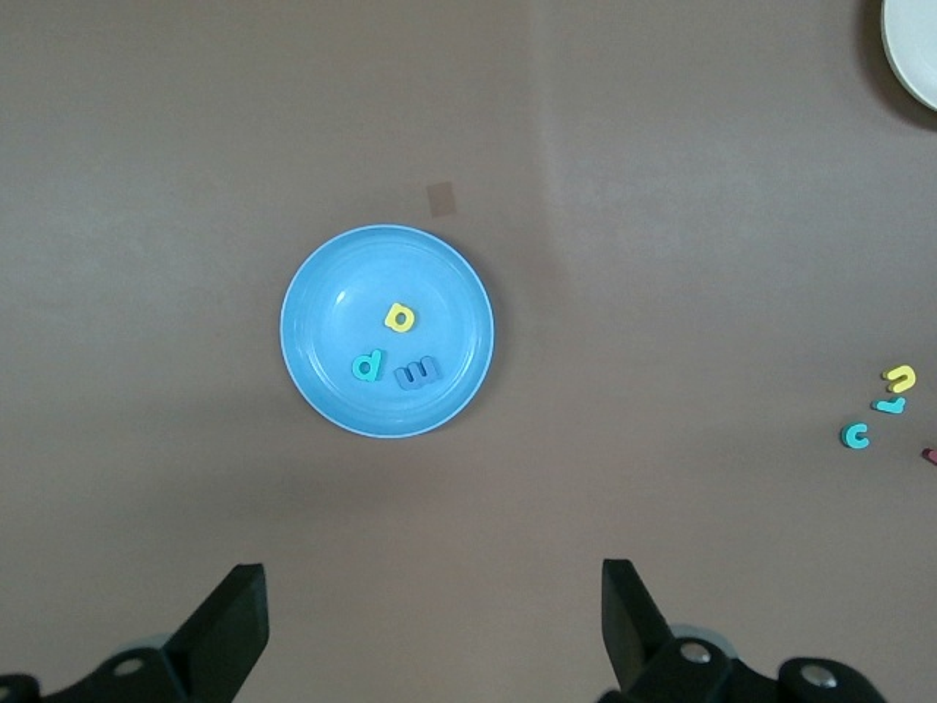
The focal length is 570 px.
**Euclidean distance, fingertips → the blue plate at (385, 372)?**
394 mm

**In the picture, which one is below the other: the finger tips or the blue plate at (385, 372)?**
the finger tips

